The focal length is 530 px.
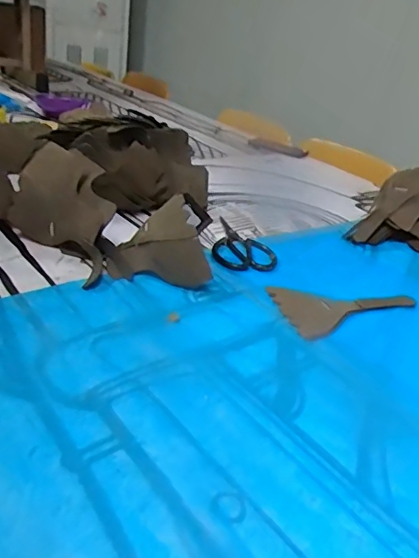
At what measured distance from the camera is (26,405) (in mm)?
487

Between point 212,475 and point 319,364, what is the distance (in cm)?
21.4

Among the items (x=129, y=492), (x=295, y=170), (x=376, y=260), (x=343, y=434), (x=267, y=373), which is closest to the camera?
(x=129, y=492)

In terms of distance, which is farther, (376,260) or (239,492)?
(376,260)

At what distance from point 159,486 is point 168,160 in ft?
2.053

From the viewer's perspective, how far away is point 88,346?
58.6 cm

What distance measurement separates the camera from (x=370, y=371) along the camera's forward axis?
23.78 inches

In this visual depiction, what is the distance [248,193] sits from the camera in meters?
1.144

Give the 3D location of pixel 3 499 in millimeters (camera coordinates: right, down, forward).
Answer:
(-154, 165, 398)

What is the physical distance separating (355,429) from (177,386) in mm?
180

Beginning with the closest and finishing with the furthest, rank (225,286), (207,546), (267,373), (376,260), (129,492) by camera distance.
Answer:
(207,546)
(129,492)
(267,373)
(225,286)
(376,260)

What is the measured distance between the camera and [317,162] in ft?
5.124

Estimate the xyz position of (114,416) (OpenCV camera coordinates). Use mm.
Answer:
(-88, 127, 492)

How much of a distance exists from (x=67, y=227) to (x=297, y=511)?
48.6cm

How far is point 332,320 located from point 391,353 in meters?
0.084

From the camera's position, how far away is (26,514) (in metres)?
0.394

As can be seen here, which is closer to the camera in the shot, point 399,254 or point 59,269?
point 59,269

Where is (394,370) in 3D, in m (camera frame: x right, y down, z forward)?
(0.212, 0.105, 0.608)

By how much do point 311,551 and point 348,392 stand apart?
20.2cm

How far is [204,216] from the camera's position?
31.23 inches

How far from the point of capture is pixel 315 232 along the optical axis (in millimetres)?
954

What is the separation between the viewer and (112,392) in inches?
20.44

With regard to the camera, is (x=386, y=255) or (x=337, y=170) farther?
(x=337, y=170)
